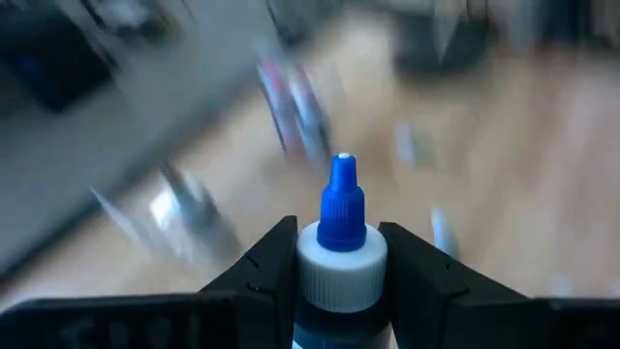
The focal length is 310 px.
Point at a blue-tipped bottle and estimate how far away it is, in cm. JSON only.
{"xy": [341, 316], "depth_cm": 8.4}
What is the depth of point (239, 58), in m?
2.233
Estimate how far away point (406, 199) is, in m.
0.352
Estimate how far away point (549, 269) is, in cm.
28.2
